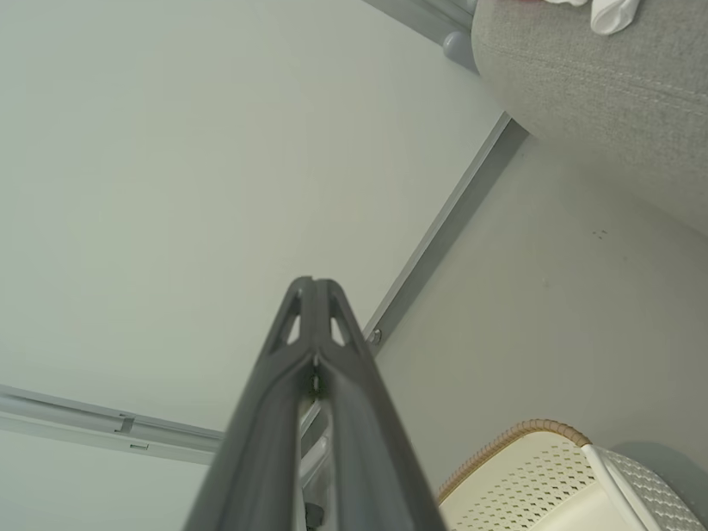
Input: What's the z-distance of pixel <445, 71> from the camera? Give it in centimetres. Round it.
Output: Roughly 66 cm from the viewpoint.
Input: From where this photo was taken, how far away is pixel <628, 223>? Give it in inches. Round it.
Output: About 22 in from the camera.
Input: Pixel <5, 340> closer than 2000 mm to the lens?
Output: yes
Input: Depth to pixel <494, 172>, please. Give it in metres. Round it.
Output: Maybe 0.79 m.
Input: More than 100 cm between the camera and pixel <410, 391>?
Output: no
